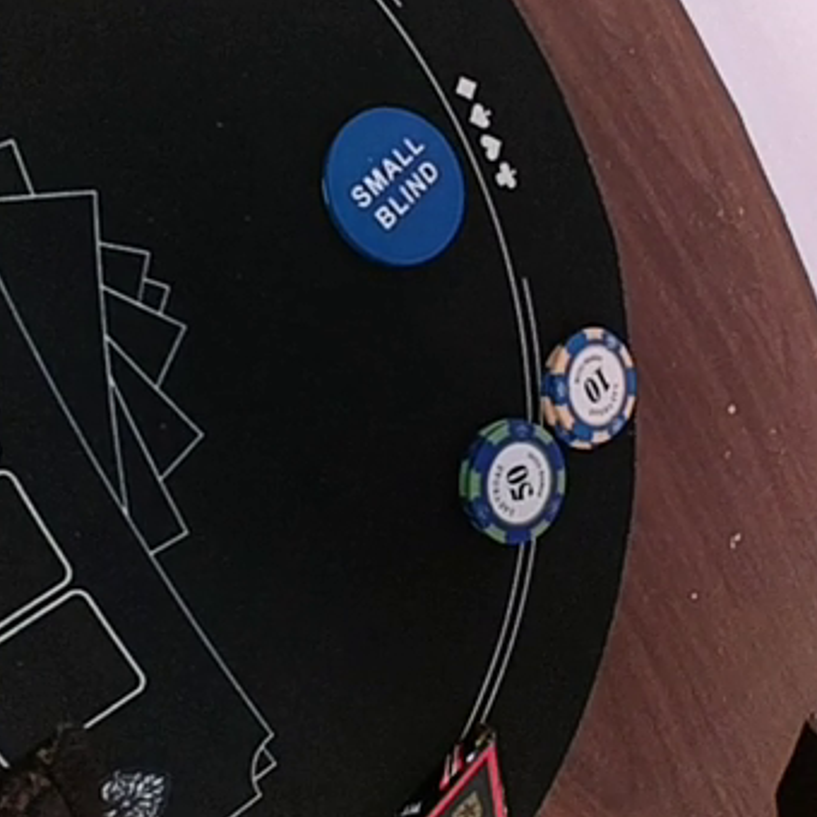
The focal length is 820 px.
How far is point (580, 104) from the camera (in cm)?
29.7
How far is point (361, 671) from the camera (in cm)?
23.1
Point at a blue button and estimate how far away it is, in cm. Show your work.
Location: (395, 188)
Opposite edges: (395, 109), (395, 265)
Size in the image = 265 - 109 = 156 px
Physical size ≈ 4.9 cm
Depth = focal length · physical size / size in the image = 820 · 4.9 / 156 = 25.8 cm
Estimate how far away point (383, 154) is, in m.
0.24
